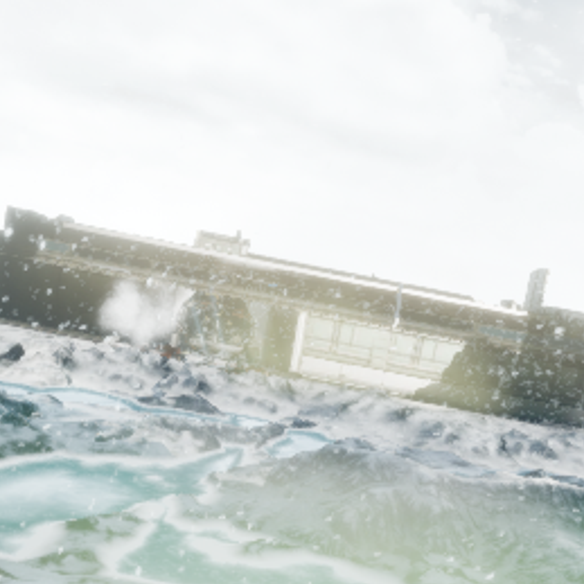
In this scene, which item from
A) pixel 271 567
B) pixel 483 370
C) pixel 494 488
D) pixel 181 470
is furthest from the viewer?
pixel 483 370

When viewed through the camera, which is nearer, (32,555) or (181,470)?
(32,555)

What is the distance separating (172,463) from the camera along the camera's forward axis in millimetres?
18166

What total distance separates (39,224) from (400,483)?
83.8 feet

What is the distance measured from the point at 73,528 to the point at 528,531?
29.8 ft

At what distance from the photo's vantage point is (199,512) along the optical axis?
14332 millimetres

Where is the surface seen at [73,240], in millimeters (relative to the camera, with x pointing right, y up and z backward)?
(-9779, 1946, -34775)

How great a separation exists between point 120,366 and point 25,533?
1521cm

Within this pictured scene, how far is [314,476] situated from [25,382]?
13049 mm

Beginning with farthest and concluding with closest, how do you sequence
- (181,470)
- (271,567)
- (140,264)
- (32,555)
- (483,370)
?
(140,264), (483,370), (181,470), (271,567), (32,555)

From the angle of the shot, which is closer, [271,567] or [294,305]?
[271,567]

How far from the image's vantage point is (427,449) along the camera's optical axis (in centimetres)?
2456

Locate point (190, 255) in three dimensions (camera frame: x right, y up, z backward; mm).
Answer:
(-4531, 1301, -34585)

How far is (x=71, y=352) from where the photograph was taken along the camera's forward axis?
89.6ft

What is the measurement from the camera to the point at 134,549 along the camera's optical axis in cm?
1247

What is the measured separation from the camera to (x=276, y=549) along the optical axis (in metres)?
13.1

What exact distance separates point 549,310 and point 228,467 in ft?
66.8

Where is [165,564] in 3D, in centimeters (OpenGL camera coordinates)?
(-222, -487, -1231)

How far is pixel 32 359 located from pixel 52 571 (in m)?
16.8

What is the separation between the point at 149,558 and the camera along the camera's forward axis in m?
12.5

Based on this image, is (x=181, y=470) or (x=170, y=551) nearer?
(x=170, y=551)

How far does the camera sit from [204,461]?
19.1 meters

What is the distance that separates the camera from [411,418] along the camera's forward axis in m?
26.8
